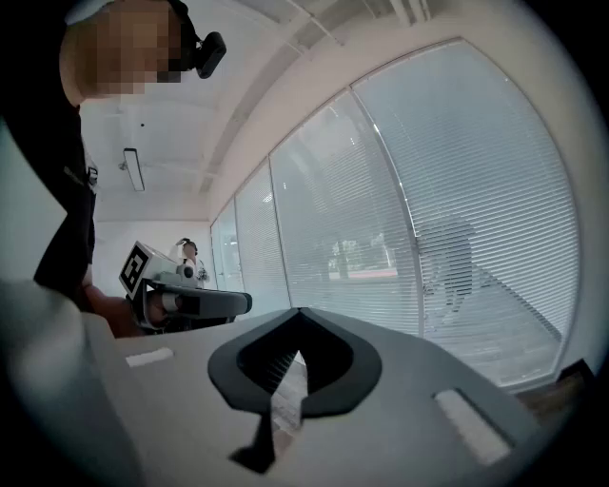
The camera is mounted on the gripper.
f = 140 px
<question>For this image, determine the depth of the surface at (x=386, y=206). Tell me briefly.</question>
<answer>Around 0.75 m.</answer>
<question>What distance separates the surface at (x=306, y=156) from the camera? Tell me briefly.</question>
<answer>The surface at (x=306, y=156) sits about 1.13 m away.</answer>
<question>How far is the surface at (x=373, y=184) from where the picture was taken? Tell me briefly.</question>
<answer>It's 0.79 m away.</answer>
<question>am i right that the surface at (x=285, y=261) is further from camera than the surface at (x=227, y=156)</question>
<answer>No.</answer>
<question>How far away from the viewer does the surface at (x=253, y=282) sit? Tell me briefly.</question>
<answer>I'd say 1.73 m.</answer>
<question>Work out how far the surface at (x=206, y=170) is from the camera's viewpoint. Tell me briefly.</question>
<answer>Roughly 2.57 m from the viewpoint.</answer>
